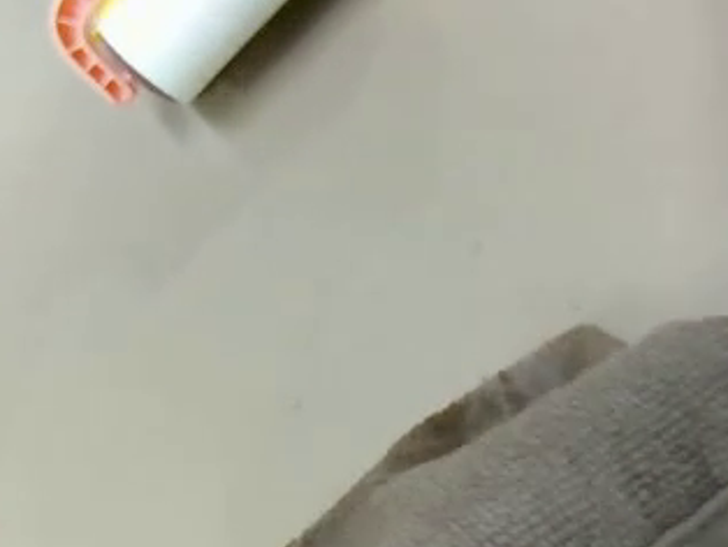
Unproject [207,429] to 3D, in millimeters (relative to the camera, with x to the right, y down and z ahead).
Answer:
(-48, 48, 256)

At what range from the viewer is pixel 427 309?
0.758 feet

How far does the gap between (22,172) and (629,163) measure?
24.3cm

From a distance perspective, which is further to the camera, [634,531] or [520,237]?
[520,237]

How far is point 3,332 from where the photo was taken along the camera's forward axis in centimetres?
31.7

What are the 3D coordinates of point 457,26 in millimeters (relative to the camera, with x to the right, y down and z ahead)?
(30, -74, 248)

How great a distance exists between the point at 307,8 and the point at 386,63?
0.132 ft

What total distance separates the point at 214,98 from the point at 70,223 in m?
0.077

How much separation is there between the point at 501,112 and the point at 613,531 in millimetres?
145

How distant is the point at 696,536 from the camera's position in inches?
4.65

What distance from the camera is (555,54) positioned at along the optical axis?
0.759ft

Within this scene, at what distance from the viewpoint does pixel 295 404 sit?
0.797ft

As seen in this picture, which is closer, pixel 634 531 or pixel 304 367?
pixel 634 531

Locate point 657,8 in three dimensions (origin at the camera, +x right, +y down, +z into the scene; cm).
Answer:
(8.3, -7.5, 22.0)

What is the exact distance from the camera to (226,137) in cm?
28.0

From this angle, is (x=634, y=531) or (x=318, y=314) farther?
(x=318, y=314)

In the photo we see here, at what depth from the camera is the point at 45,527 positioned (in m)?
0.281

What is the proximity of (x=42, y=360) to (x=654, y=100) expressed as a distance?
231 mm

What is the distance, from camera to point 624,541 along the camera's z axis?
0.115m

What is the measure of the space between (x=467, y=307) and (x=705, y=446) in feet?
0.360

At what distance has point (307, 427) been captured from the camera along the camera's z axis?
0.239 m
